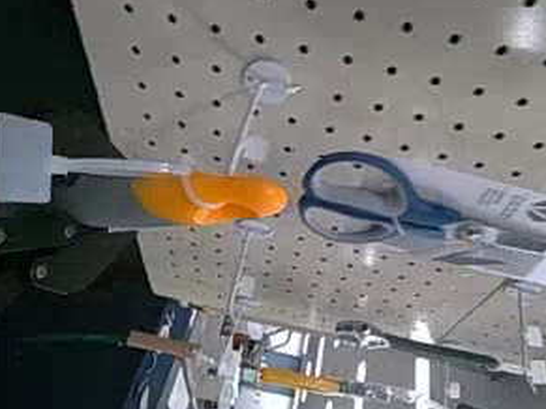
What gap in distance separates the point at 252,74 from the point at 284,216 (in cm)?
15.4

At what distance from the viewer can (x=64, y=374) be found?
4.437 ft

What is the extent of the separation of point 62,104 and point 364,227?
290mm

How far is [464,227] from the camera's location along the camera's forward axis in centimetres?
22.2

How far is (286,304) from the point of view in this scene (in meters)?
0.533

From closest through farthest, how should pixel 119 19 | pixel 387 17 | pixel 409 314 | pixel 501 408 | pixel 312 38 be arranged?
1. pixel 387 17
2. pixel 312 38
3. pixel 119 19
4. pixel 409 314
5. pixel 501 408

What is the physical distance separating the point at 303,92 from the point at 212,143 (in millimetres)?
95

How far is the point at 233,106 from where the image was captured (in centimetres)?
30.7

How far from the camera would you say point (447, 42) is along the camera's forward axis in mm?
234

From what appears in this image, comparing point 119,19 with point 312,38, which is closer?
point 312,38

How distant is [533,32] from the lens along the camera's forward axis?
0.218 meters

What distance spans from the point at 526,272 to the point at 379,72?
0.519ft

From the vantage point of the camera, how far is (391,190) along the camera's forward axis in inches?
8.72

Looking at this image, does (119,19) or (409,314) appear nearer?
(119,19)

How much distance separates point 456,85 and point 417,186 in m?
0.086

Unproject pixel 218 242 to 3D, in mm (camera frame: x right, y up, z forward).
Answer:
(-59, -42, 452)

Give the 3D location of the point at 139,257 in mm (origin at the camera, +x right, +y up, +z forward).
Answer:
(-177, -72, 557)

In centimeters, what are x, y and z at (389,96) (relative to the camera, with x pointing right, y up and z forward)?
(7.9, 7.3, 27.0)

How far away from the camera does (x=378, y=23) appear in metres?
0.236

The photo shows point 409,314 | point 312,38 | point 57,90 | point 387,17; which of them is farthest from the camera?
point 409,314

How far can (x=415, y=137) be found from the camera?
0.951ft

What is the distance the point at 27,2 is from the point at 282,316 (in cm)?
43.5

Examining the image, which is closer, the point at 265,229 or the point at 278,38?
the point at 278,38
